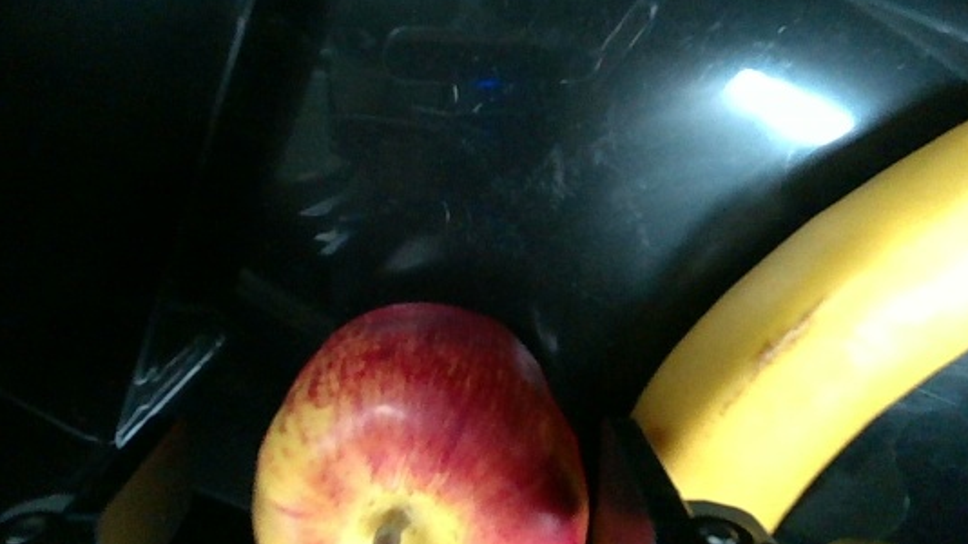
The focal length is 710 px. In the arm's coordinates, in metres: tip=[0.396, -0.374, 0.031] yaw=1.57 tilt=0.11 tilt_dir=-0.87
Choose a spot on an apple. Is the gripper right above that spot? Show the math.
Apple: pixel (421, 468)
Where the gripper would land: (394, 467)
Gap right in the image ≈ 0.010 m
Gap up in the image ≈ 0.017 m
Image right, in the arm's axes = (cos(yaw), sin(yaw)) = (cos(1.57), sin(1.57)) = (0.001, 1.000)
Image up, in the arm's axes = (-sin(yaw), cos(yaw)) = (-1.000, 0.001)
Move = gap right · image right + gap up · image up = 0.010 · (0.001, 1.000) + 0.017 · (-1.000, 0.001) = (-0.017, 0.010) m
New position = tip + move = (0.396, -0.374) + (-0.017, 0.010) = (0.379, -0.364) m
Distance to move = √((-0.017)² + 0.010²) = 0.01972 m
Lined up (within 0.02 m)? 0.01972 < 0.02, so yes
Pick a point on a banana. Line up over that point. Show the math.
Banana: pixel (852, 338)
Where the gripper would land: (394, 467)
Gap right in the image ≈ 0.100 m
Gap up in the image ≈ 0.033 m
Image right, in the arm's axes = (cos(yaw), sin(yaw)) = (cos(1.57), sin(1.57)) = (0.001, 1.000)
Image up, in the arm's axes = (-sin(yaw), cos(yaw)) = (-1.000, 0.001)
Move = gap right · image right + gap up · image up = 0.100 · (0.001, 1.000) + 0.033 · (-1.000, 0.001) = (-0.033, 0.100) m
New position = tip + move = (0.396, -0.374) + (-0.033, 0.100) = (0.363, -0.274) m
Distance to move = √((-0.033)² + 0.100²) = 0.105 m
Already lined up (within 0.02 m)? 0.105 ≥ 0.02, so no
